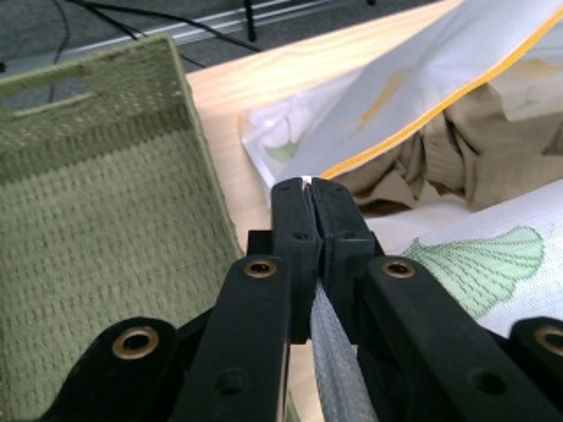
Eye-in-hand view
1. is the camera less than 200 millimeters away from pixel (18, 324)
(Y/N)
N
2. What is the true 3D distance from pixel (30, 139) to pixel (243, 231) in millimeters?
about 259 millimeters
3. Pixel (201, 80) from pixel (11, 181), distance in millimeters?
about 244 millimeters
4. Quick one: depth of pixel (361, 55) in millimeters?
about 482 millimeters
5. camera to pixel (201, 80) distance pls
In millimeters, please.
about 467 millimeters
6. Along the viewing direction, how far away is pixel (243, 231) in millimeters?
about 418 millimeters
7. Distance of pixel (30, 139) from the lens in millimeters?
about 423 millimeters
8. Pixel (23, 400) is how far from the camera in millimeters?
about 365 millimeters
